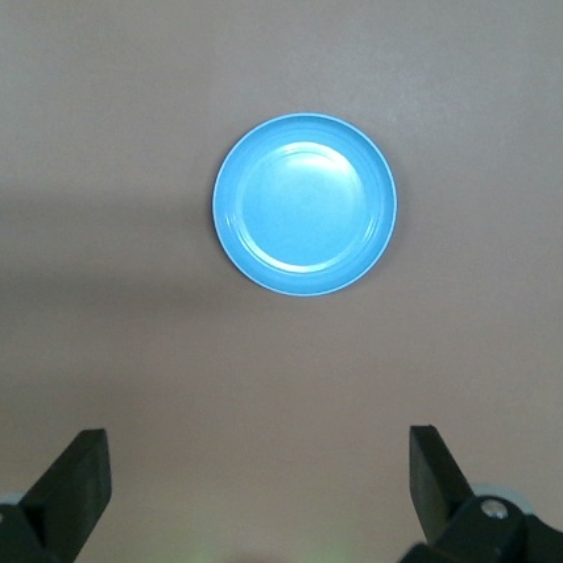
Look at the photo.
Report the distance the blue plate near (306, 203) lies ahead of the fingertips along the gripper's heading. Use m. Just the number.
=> 0.415
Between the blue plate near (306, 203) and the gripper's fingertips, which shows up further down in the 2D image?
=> the gripper's fingertips
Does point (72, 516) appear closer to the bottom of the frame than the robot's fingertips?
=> yes
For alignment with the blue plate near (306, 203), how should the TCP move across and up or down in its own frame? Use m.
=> 0.028 right, 0.062 up
